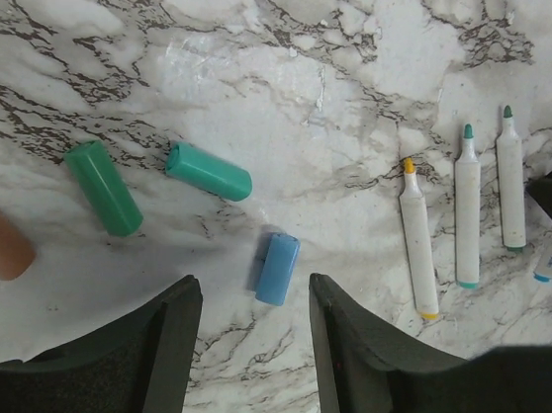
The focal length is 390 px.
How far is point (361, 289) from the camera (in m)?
0.21
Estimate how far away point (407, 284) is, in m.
0.24
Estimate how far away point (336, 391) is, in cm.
9.4
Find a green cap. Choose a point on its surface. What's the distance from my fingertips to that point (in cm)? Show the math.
Where the fingertips would meet: at (253, 282), depth: about 14.9 cm
Green cap: at (89, 164), depth: about 11.7 cm
Forward = object depth - fingertip depth = 11.7 - 14.9 = -3.2 cm
Right of the fingertips: about -4.8 cm
Down from the fingertips: about -4.0 cm
Total distance = sqrt(forward^2 + right^2 + down^2) = sqrt((-3.2)^2 + (-4.8)^2 + (-4.0)^2) = 7.0 cm
